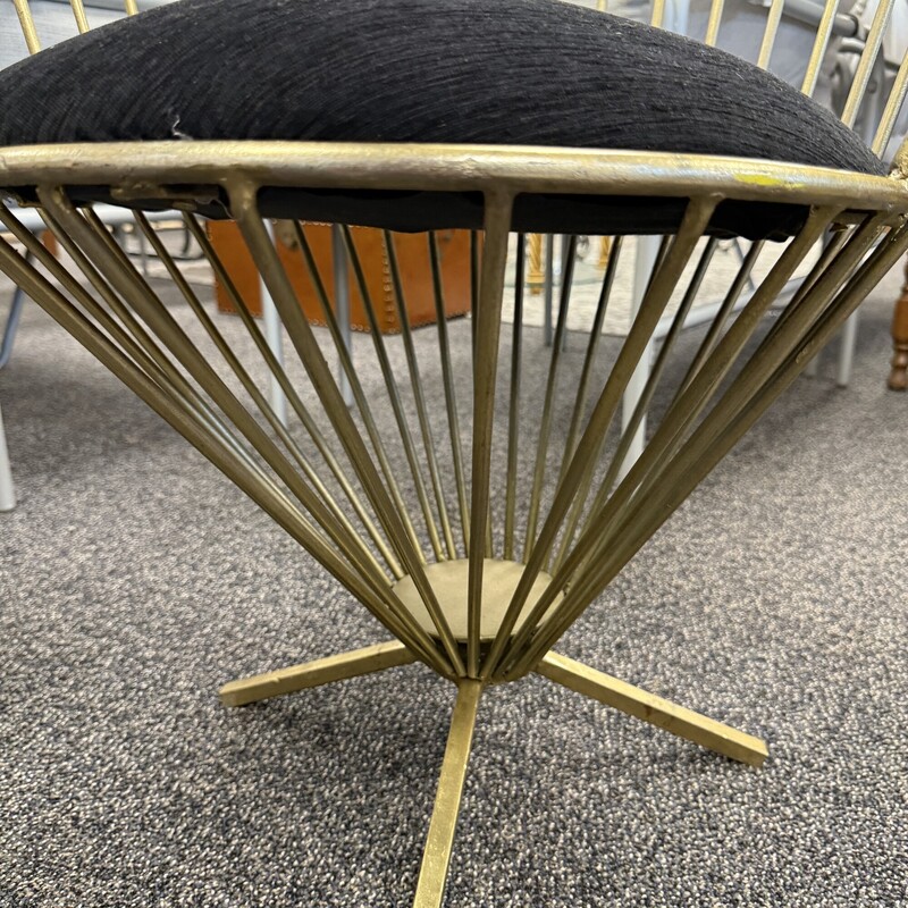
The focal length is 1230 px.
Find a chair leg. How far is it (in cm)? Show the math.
Location: (654, 709)
Opposite edges: (540, 662), (765, 757)
Size in the image = √((765 − 540)² + (757 − 662)²) = 244 px
Real size ≈ 19.4 cm
Distance = focal length × real size ÷ size in the image = 1230 × 19.4 ÷ 244 = 97.8 cm
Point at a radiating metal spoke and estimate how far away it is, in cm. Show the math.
Location: (605, 412)
Opposite edges: (486, 674), (711, 198)
Size in the image = √((711 − 486)² + (674 − 198)²) = 526 px
Real size ≈ 29.1 cm
Distance = focal length × real size ÷ size in the image = 1230 × 29.1 ÷ 526 = 68.0 cm
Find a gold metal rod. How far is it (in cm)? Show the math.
Location: (337, 403)
Opposite edges: (232, 185), (463, 672)
Size in the image = √((463 − 232)² + (672 − 185)²) = 539 px
Real size ≈ 29.8 cm
Distance = focal length × real size ÷ size in the image = 1230 × 29.8 ÷ 539 = 68.0 cm
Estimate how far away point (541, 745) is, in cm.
99.4
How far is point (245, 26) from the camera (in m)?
0.629
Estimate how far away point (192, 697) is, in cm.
105.8
